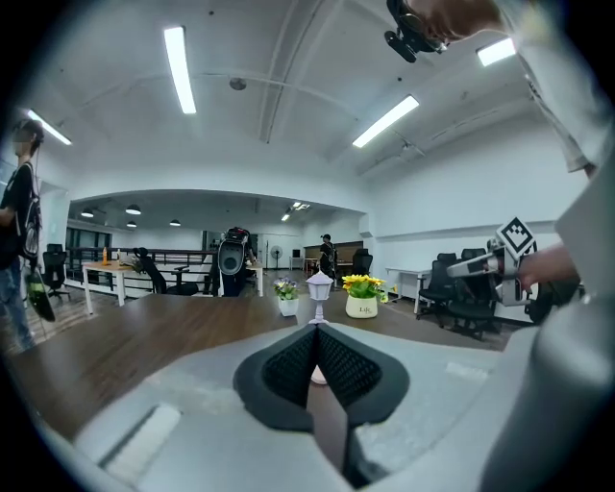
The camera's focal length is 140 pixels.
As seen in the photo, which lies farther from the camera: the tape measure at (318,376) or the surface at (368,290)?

the surface at (368,290)

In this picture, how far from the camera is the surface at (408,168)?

2419 mm

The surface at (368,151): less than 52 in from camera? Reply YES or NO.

NO

